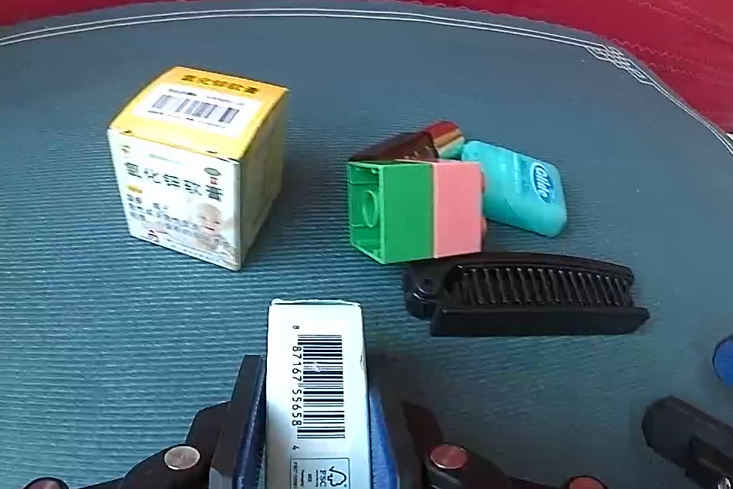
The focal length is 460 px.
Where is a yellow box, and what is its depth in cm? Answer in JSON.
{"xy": [197, 143], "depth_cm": 12.5}
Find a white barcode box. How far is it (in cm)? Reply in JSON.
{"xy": [318, 442], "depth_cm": 9.6}
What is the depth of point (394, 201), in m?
0.139
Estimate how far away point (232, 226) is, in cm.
14.3
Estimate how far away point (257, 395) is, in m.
0.101
